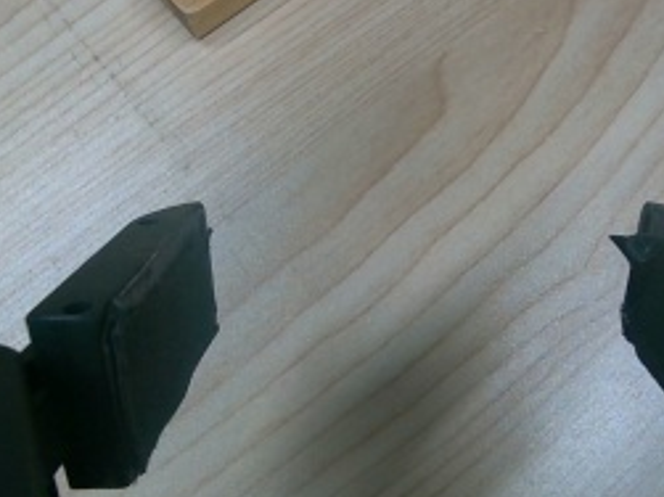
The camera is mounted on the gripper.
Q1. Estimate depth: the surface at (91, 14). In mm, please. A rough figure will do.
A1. 163 millimeters

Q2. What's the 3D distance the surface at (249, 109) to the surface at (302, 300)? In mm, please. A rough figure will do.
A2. 53 millimeters

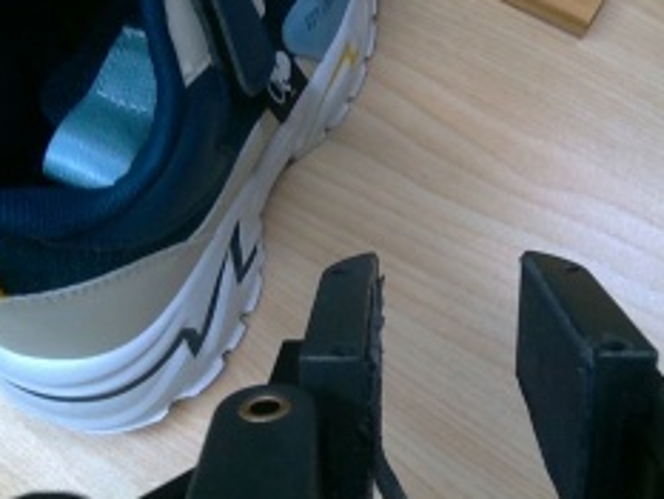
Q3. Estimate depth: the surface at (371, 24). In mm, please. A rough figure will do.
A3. 243 millimeters

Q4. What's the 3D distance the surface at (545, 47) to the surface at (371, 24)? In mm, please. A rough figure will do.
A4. 69 millimeters

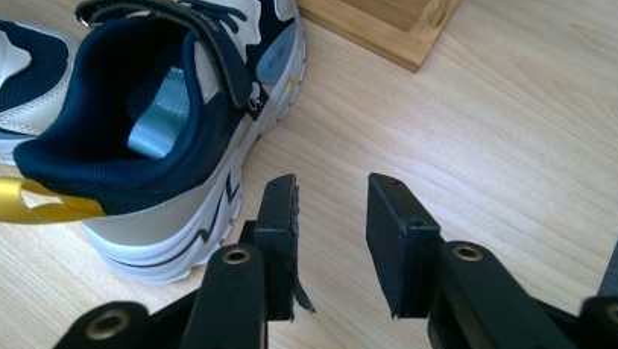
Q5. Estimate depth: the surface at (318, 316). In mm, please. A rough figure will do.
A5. 194 millimeters

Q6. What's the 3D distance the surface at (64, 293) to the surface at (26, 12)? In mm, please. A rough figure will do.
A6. 231 millimeters

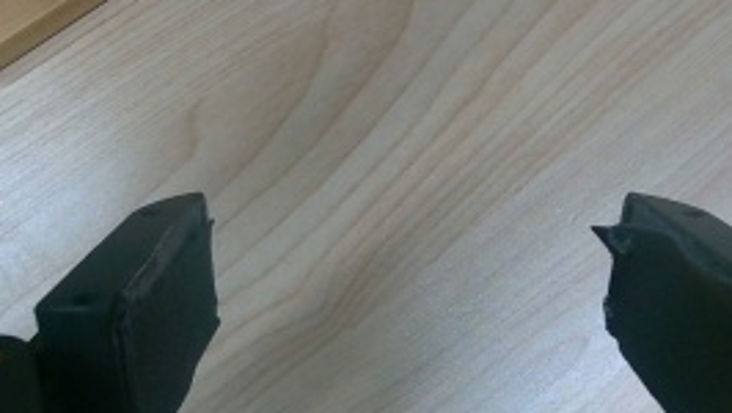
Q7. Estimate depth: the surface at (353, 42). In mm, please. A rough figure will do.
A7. 200 millimeters

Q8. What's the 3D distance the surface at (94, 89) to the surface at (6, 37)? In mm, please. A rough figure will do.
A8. 28 millimeters

